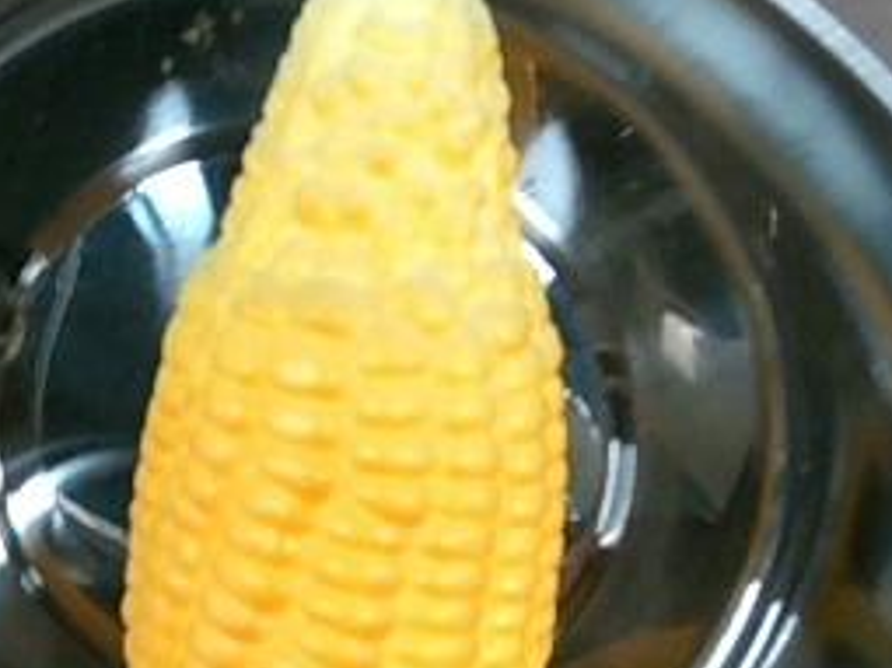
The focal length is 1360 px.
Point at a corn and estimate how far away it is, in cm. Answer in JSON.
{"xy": [355, 452], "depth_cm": 12.1}
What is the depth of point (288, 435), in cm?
12.2
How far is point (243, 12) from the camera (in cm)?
24.5
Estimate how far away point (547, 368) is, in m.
0.13
